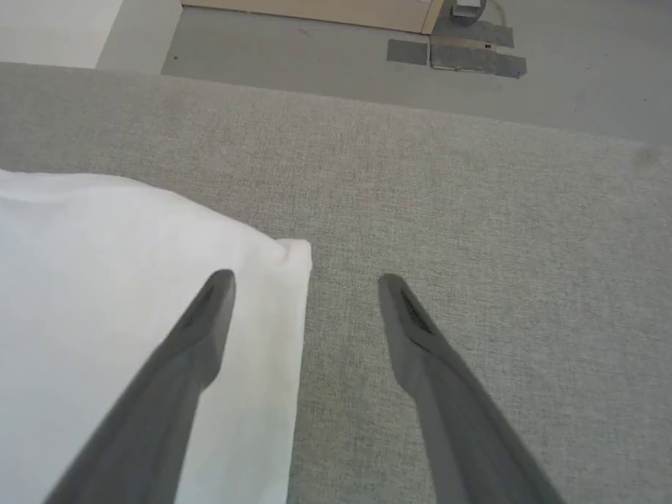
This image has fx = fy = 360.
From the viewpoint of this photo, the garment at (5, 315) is 150 millimeters away.
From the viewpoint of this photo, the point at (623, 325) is 182 millimeters away.
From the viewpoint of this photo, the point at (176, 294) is 158 millimeters away.
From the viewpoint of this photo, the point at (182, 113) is 205 millimeters away.
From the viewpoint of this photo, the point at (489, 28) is 685 millimeters away.
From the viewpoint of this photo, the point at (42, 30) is 465 millimeters away.
